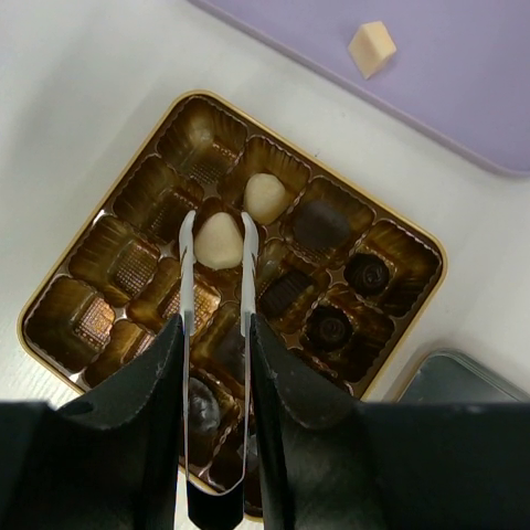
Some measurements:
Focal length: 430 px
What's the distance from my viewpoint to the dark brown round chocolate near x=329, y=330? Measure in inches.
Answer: 9.4 in
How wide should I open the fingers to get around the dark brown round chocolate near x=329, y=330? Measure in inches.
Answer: 0.9 in
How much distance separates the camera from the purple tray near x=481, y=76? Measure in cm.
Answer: 29.4 cm
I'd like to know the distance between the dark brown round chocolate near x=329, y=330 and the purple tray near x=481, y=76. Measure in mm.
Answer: 212 mm
